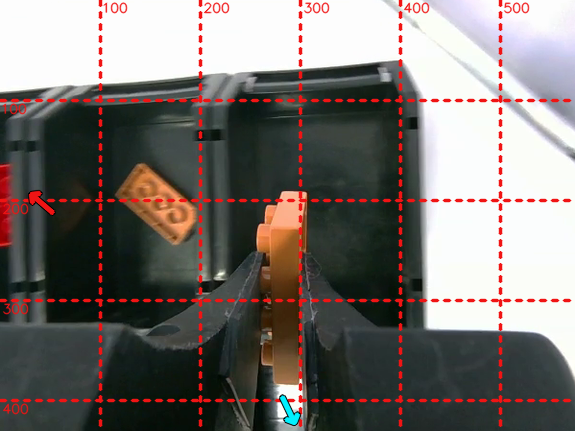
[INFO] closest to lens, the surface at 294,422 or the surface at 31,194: the surface at 31,194
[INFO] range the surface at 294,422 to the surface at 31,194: 0.246 m
